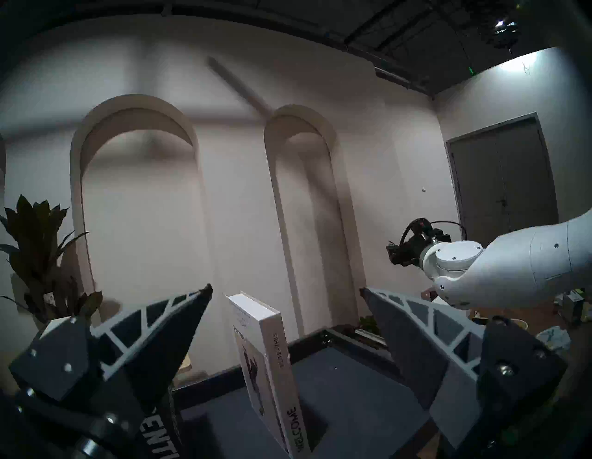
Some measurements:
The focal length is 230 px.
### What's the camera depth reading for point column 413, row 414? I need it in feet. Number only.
1.0

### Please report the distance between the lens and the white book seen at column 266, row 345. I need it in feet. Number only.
0.9

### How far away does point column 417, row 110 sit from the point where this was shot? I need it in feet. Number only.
10.6

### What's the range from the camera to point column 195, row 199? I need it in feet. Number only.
5.2

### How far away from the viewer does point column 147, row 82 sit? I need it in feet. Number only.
4.3

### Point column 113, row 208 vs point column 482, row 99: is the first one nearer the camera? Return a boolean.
True

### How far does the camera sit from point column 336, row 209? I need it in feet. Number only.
7.3

